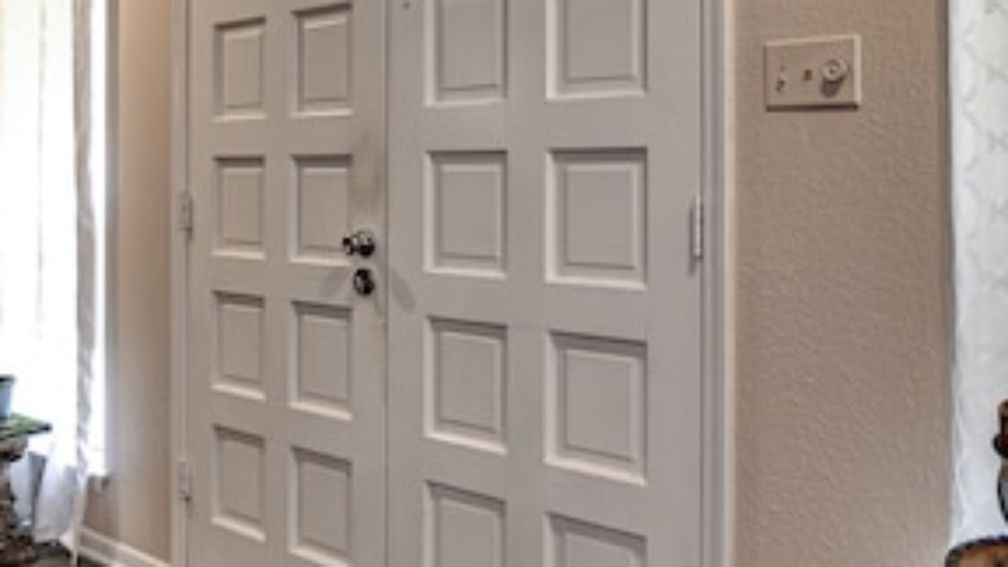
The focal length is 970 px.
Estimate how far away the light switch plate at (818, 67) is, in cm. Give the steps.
Endpoints: (762, 72), (862, 72)
Actual size ≈ 17.1 cm
Size in pixels = 862 - 762 = 100 px
Distance = focal length * actual size / size in pixels = 970 * 17.1 / 100 = 165.9 cm
